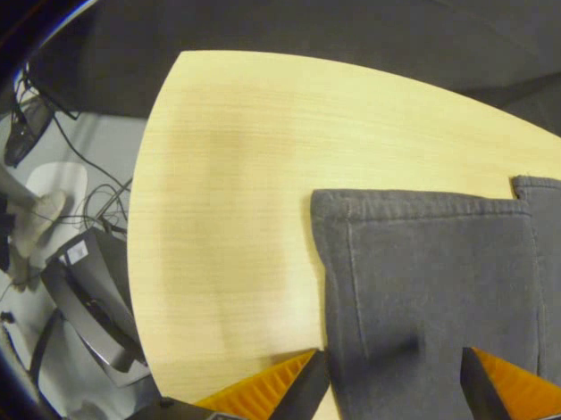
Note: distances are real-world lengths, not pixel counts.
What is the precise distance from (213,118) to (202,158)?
39mm

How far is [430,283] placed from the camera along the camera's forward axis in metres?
0.18

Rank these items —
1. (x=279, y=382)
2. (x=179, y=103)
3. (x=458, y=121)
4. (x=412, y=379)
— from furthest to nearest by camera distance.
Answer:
(x=458, y=121)
(x=179, y=103)
(x=412, y=379)
(x=279, y=382)

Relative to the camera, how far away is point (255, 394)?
0.10m

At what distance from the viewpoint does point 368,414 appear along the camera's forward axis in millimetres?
142

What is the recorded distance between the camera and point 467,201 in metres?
0.21

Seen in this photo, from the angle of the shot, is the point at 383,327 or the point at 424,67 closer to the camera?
the point at 383,327

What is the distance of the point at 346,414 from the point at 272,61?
0.33m

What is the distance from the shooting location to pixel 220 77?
0.22 m

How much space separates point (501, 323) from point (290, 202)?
8.43 inches

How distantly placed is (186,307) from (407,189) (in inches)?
7.65

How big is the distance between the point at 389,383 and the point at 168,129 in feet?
0.85

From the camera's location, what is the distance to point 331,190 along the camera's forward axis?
0.20m

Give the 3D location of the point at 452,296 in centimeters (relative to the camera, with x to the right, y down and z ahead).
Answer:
(12.6, 7.6, 17.7)

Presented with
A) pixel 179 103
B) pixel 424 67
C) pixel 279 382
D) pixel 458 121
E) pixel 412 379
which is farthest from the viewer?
pixel 424 67

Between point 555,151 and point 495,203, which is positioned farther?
point 555,151

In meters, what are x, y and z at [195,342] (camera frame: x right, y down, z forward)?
(-0.062, 0.089, 0.159)

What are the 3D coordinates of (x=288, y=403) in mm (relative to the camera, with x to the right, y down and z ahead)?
(-6, 87, 93)

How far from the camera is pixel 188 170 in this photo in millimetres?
193

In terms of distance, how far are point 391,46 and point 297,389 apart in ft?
3.12

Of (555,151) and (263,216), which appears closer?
(263,216)

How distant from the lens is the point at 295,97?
0.742 feet

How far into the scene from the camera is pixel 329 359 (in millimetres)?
158
